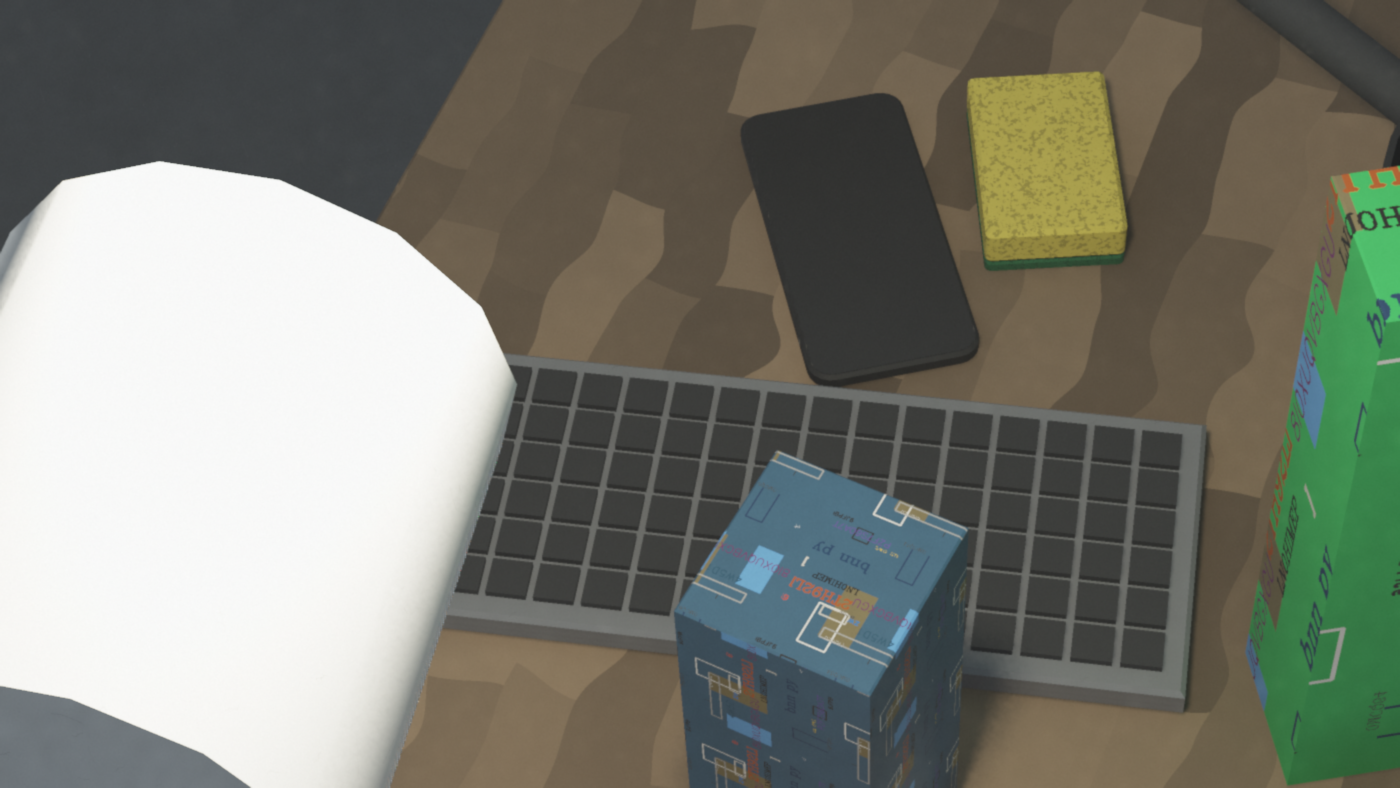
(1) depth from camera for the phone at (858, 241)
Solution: Approximately 4.4 feet.
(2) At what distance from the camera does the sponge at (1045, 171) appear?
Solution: Roughly 4.3 feet.
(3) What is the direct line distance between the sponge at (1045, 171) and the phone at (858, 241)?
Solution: Approximately 0.3 feet.
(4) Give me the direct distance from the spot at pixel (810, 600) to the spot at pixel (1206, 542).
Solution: Somewhere around 0.9 feet.
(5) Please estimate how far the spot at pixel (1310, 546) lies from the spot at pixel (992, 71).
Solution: That's roughly 1.2 feet.
